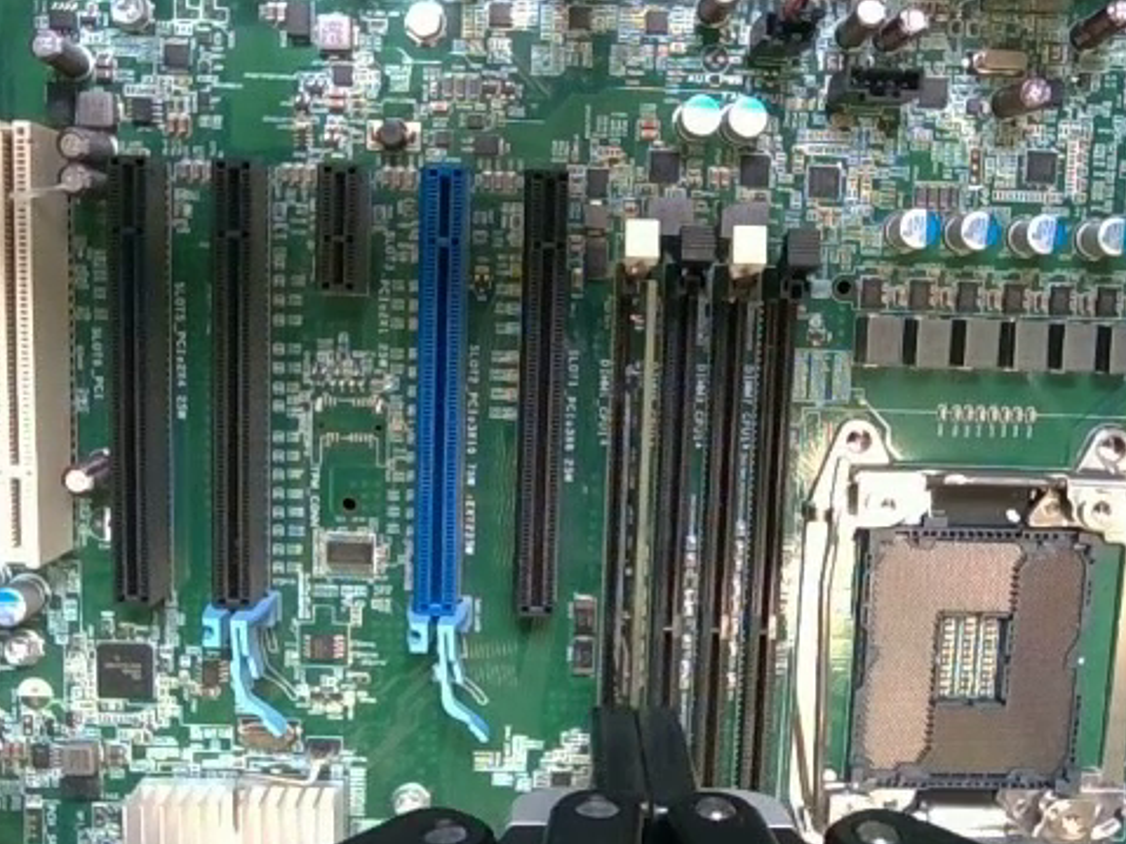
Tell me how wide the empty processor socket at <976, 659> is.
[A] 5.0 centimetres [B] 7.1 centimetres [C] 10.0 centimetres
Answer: A
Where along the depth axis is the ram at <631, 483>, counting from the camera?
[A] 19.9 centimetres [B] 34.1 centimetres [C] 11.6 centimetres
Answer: A
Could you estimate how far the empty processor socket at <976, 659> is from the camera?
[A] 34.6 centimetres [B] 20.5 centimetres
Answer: B
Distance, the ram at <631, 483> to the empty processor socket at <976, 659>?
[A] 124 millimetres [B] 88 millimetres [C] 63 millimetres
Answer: B
